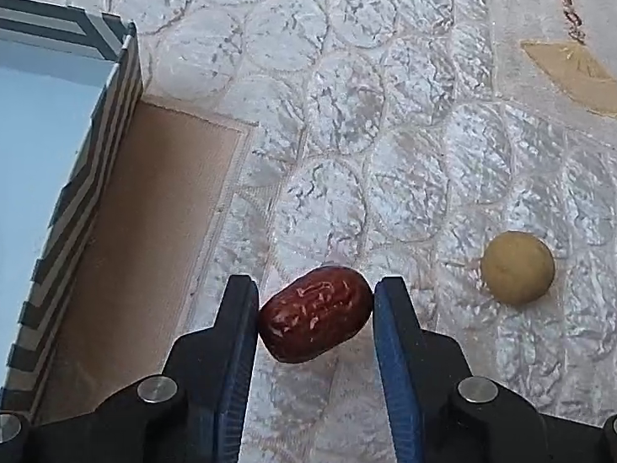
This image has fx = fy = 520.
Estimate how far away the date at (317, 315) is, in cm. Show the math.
Actual size ≈ 1.8 cm
Opposite edges: (295, 280), (336, 346)
Size in pixels = √((336 - 295)² + (346 - 280)²) = 78 px
Depth = focal length × actual size / size in pixels = 520 × 1.8 / 78 = 12.0 cm
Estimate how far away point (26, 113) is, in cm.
15.5
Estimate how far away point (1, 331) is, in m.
0.13
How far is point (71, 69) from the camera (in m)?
0.16
